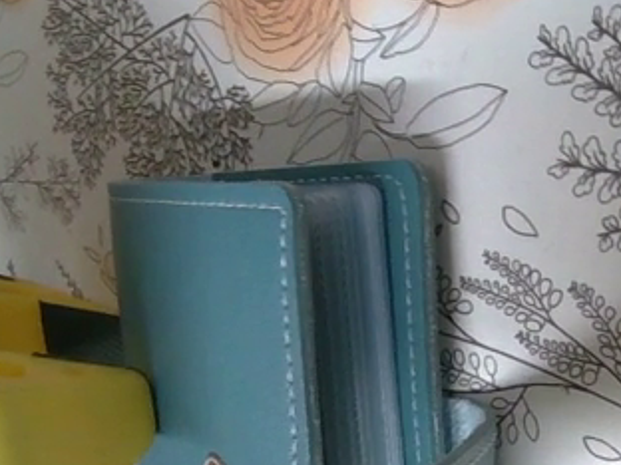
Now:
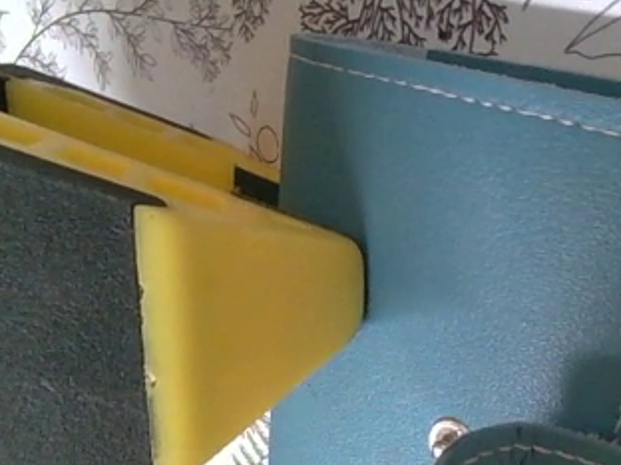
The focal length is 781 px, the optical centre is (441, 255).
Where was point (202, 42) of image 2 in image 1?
[58, 195]
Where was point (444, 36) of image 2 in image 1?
[216, 164]
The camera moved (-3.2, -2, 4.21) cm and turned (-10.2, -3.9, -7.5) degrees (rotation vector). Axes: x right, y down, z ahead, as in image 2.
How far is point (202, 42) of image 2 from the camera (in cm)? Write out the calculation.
Match in image 1: (58, 195)
Lens distortion: small
Without the rotation = (58, 195) rotated by (10.2, 3.9, 7.5) degrees = (130, 9)
Disparity in x = 130 − 202 = -72 px
Pixels from centre = 130 − 441 = -311 px
Depth = (focal length × move right − pixels from centre × move ahead) / disparity = (781 × (-3.2) − (-311) × 4.21) / (-72) = (-2499.2 − (-1309.31)) / (-72) = -1189.89 / (-72) = 16.5 cm
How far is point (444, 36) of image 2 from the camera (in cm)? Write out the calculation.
Match in image 1: (216, 164)
Lens distortion: small
Without the rotation = (216, 164) rotated by (10.2, 3.9, 7.5) degrees = (288, -5)
Disparity in x = 288 − 444 = -156 px
Pixels from centre = 288 − 441 = -153 px
Depth = (focal length × move right − pixels from centre × move ahead) / disparity = (781 × (-3.2) − (-153) × 4.21) / (-156) = (-2499.2 − (-644.13)) / (-156) = -1855.07 / (-156) = 11.9 cm
